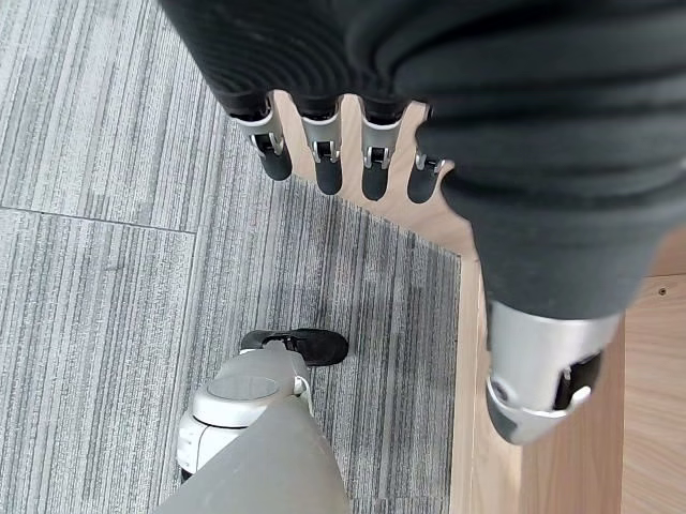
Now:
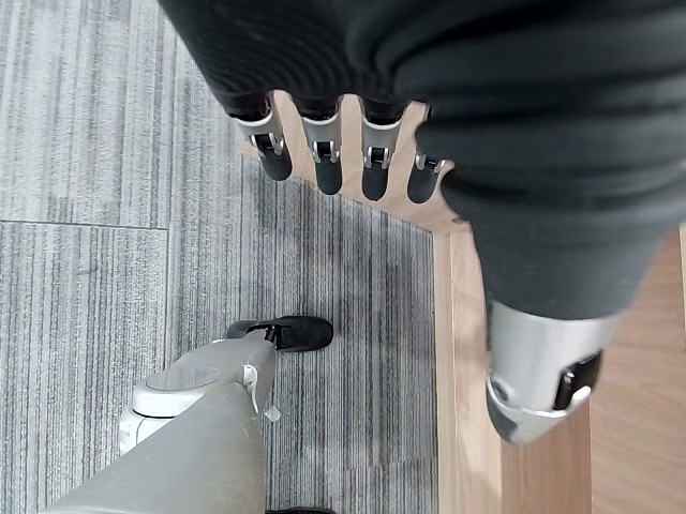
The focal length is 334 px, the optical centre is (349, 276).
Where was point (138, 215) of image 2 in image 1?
[169, 218]
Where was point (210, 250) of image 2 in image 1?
[234, 256]
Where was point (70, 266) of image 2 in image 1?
[99, 261]
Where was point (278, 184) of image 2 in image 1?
[307, 197]
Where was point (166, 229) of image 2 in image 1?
[194, 233]
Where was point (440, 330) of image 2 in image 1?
[461, 360]
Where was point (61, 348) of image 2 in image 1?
[80, 341]
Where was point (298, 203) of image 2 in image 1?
[325, 217]
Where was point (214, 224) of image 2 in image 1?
[241, 231]
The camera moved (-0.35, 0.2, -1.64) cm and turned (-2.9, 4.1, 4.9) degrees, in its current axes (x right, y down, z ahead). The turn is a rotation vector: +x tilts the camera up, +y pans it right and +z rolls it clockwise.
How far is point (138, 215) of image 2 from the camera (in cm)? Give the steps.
Same point in image 1: (169, 218)
Lens distortion: small
Without the rotation = (169, 218) rotated by (2.9, -4.1, -4.9) degrees = (130, 215)
Parallax in x = 130 - 138 = -8 px, too small to triangulate
Depth by eye ~ 55.2 cm
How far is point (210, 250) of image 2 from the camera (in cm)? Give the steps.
Same point in image 1: (234, 256)
Lens distortion: small
Without the rotation = (234, 256) rotated by (2.9, -4.1, -4.9) degrees = (204, 249)
Parallax in x = 204 - 210 = -6 px, too small to triangulate
Depth by eye ~ 58.1 cm
